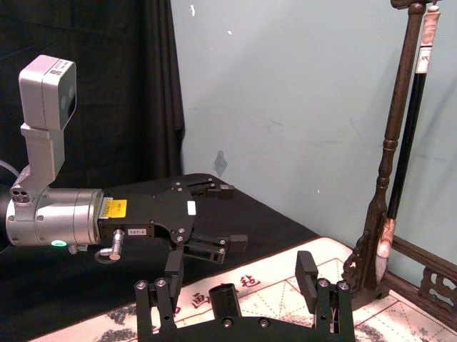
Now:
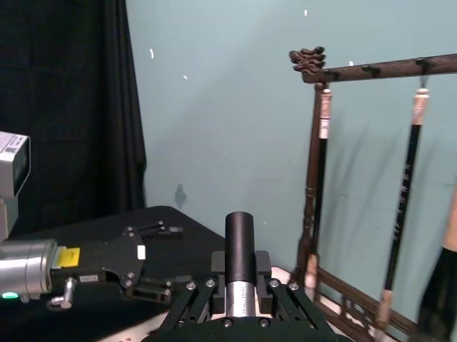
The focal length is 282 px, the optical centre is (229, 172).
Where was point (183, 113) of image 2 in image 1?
[227, 73]
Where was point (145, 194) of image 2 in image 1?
[183, 163]
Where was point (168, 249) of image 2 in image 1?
[212, 214]
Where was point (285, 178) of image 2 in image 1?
[345, 139]
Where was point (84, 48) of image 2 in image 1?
[123, 6]
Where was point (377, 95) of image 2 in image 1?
out of view
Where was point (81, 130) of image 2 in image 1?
[120, 94]
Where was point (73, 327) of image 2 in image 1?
[118, 284]
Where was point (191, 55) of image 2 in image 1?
[237, 5]
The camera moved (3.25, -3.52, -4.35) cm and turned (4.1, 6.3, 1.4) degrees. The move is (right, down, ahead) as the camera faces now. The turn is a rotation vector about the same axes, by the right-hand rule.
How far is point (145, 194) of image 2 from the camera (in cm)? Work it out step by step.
In image 1: (183, 163)
Lens distortion: small
Without the rotation = (183, 163) rotated by (-4.1, -6.3, -1.4) degrees = (150, 185)
Parallax in y = 185 - 194 = -9 px, too small to triangulate
Estimated depth ~ 92.8 cm
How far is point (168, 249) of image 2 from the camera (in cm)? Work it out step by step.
In image 1: (212, 214)
Lens distortion: small
Without the rotation = (212, 214) rotated by (-4.1, -6.3, -1.4) degrees = (181, 236)
Parallax in x = 181 - 168 = 13 px
Pixels from centre = 181 - 229 = -48 px
Depth = (focal length * move right - pixels from centre * move ahead) / parallax = (282 * 3.25 - (-48) * (-4.35)) / 13 = (916.5 - 208.8) / 13 = 707.7 / 13 = 54.4 cm
